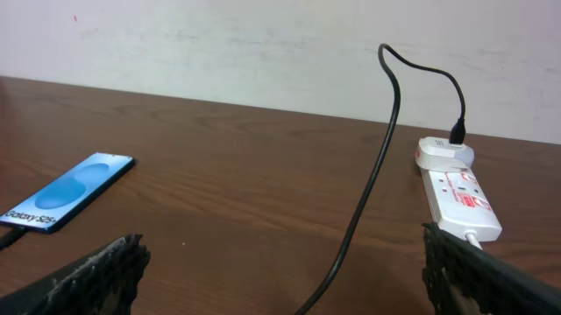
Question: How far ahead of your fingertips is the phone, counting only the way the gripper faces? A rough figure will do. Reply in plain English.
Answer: 0.21m or so.

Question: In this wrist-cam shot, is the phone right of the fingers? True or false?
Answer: False.

